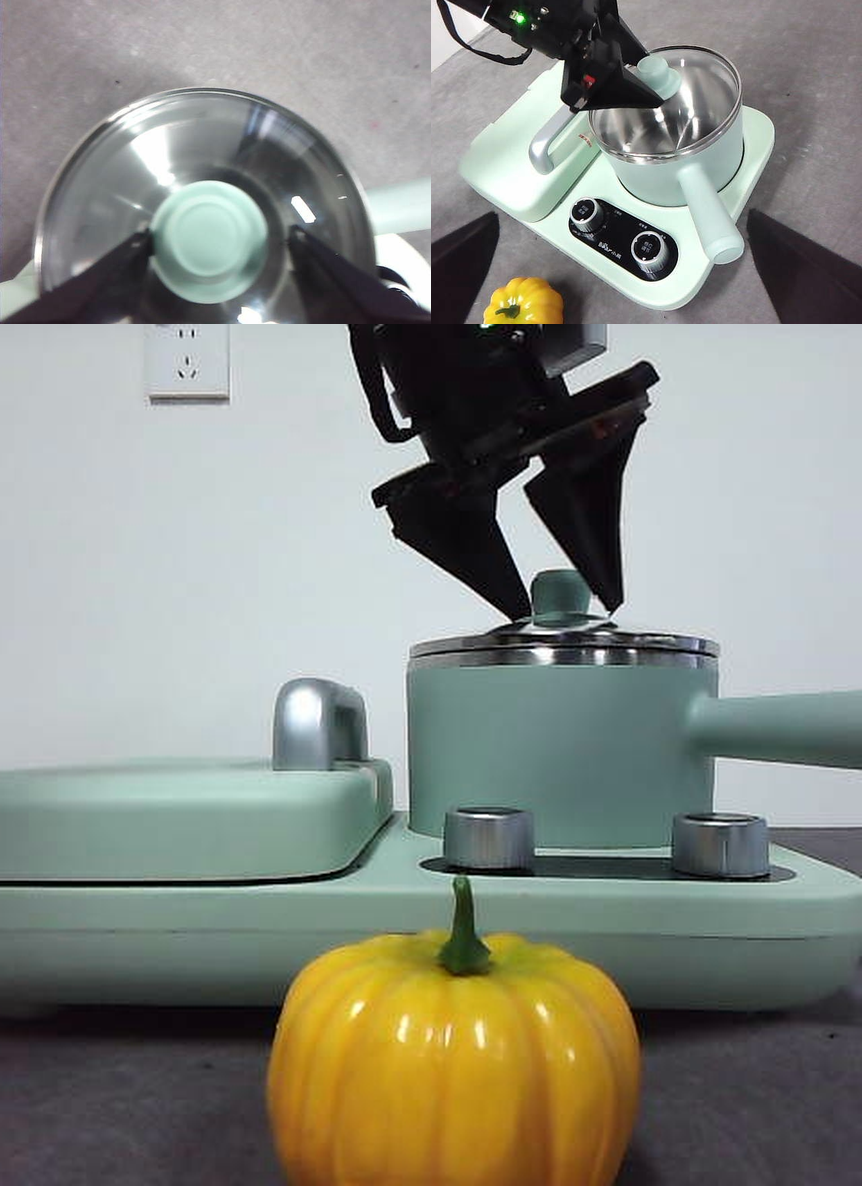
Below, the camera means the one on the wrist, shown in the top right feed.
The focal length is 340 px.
Q1. Sideways adjustment for the long side handle near x=705, y=212?
a) 6.8 centimetres to the left
b) 6.8 centimetres to the right
A1. b

Q2. What forward distance along the approach axis separates the fingertips from the long side handle near x=705, y=212?
a) 14.1 centimetres
b) 19.8 centimetres
A2. a

